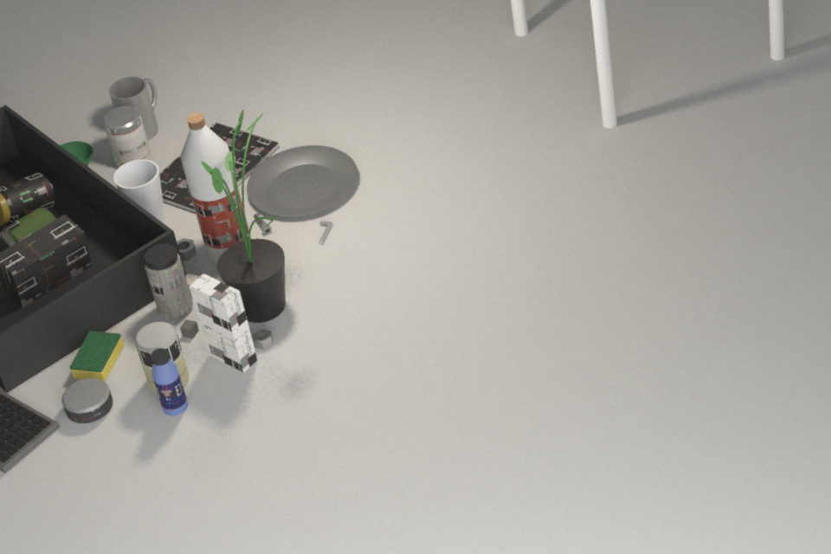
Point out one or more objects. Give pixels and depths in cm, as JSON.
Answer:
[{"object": "mug", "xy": [137, 99], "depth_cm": 412.8}, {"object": "plate", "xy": [302, 180], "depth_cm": 401.7}]

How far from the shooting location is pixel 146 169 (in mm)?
3964

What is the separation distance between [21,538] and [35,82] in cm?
132.2

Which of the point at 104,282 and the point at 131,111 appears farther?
the point at 131,111

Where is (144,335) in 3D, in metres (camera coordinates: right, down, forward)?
(-0.470, 0.101, 3.578)

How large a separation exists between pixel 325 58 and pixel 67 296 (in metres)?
0.925

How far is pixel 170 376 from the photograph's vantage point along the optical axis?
138.62 inches

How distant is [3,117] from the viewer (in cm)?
415.0

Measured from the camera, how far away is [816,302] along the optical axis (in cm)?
356.3

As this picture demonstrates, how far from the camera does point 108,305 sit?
374.6cm

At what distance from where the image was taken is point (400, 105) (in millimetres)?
4165

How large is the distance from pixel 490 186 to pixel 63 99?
99.8cm

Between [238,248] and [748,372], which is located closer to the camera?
[748,372]

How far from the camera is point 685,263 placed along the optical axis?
368.6cm

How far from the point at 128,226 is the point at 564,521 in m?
1.127

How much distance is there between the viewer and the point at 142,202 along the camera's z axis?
12.866ft

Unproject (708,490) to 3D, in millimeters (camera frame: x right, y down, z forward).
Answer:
(464, 338, 3275)
